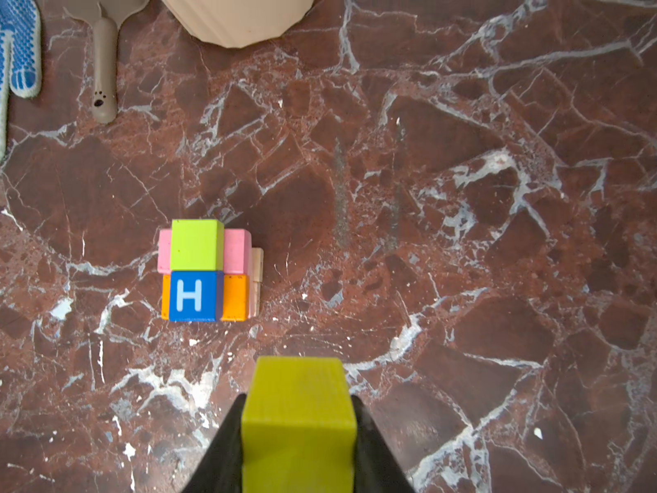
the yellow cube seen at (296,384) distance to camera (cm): 8.5
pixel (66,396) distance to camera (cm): 20.5
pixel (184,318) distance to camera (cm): 16.1
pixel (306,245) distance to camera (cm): 23.1
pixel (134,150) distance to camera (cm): 22.9
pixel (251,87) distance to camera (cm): 24.2
